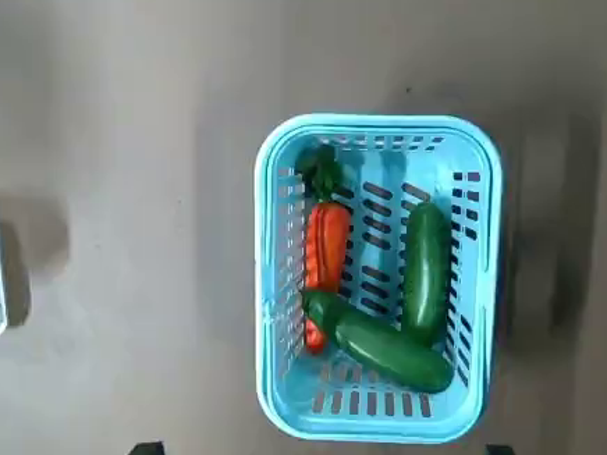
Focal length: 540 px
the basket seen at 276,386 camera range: 18.5 in
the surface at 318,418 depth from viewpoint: 18.5 in
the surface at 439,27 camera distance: 21.8 in
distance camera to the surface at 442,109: 22.1 in
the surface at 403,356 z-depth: 20.0 in
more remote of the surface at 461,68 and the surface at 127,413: the surface at 127,413
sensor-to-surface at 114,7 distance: 23.5 in
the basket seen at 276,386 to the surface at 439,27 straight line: 15.4 in
